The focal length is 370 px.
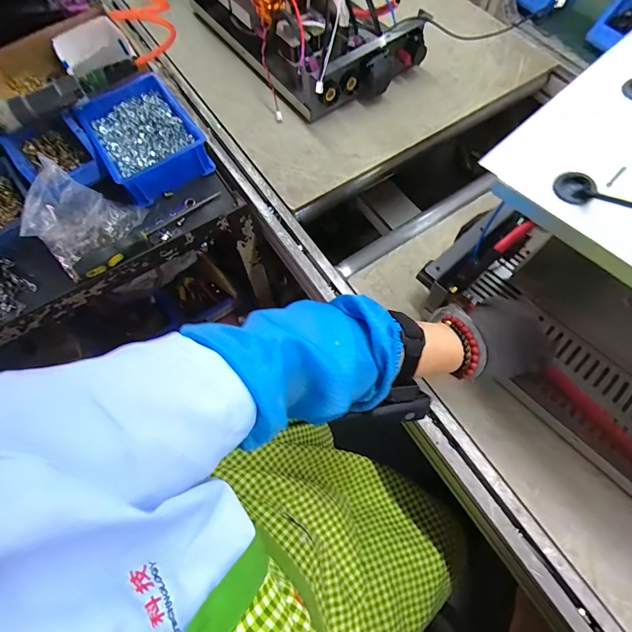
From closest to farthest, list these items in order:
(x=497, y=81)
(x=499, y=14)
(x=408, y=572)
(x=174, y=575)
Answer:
(x=174, y=575) → (x=408, y=572) → (x=497, y=81) → (x=499, y=14)

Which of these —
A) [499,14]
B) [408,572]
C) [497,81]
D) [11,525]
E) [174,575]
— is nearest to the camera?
[11,525]

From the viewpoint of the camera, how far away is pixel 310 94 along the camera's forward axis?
24.15 inches

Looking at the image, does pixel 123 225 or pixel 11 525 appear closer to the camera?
pixel 11 525

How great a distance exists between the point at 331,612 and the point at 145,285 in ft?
2.339

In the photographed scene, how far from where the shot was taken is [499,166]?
285 millimetres

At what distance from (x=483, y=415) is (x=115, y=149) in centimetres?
65.6

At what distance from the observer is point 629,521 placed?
0.402m

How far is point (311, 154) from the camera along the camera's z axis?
640 millimetres

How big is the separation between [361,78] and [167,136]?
13.35 inches

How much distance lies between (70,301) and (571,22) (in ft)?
3.505

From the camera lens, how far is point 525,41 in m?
0.730

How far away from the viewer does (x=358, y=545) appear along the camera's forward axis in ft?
1.726

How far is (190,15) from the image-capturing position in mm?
788

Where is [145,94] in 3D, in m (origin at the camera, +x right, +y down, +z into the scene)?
(-0.282, -0.366, 0.613)

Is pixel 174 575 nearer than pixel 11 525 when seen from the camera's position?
No

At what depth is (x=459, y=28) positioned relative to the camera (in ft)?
2.429

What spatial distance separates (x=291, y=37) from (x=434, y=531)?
826 millimetres

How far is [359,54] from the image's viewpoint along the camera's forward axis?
0.598 meters

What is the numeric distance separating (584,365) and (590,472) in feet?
0.426

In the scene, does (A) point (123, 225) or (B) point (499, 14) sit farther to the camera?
(B) point (499, 14)

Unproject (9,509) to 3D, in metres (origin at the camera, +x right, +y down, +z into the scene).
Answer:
(-0.105, 0.066, 0.127)

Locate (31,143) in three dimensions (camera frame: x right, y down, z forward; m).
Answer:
(-0.450, -0.272, 0.586)
